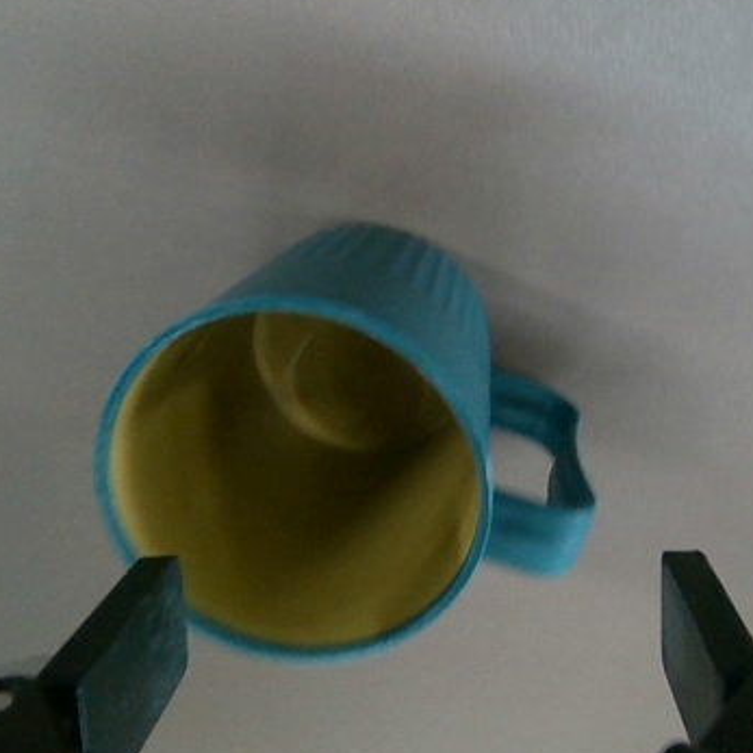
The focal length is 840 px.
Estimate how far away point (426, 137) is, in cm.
24.8
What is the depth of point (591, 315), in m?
0.257
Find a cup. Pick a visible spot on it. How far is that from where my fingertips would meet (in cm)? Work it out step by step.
Where the fingertips would meet: at (423, 571), depth: about 16.4 cm
Cup: at (296, 435), depth: about 26.5 cm
Ahead = object depth - fingertip depth = 26.5 - 16.4 = 10.1 cm
Right of the fingertips: about -4.7 cm
Down from the fingertips: about -0.6 cm
Distance = sqrt(ahead^2 + right^2 + down^2) = sqrt(10.1^2 + (-4.7)^2 + (-0.6)^2) = 11.2 cm
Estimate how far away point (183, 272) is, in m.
0.263
